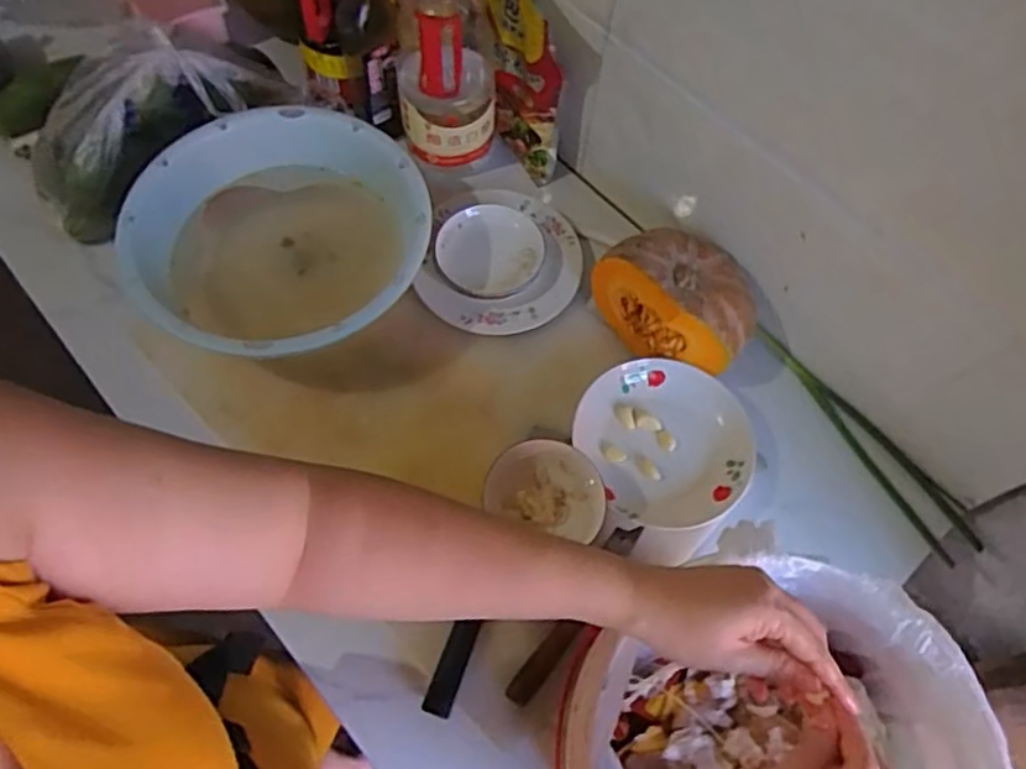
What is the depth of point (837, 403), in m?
0.81
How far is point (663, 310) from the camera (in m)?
0.78
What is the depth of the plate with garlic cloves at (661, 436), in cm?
79.2
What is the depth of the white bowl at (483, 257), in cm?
84.9
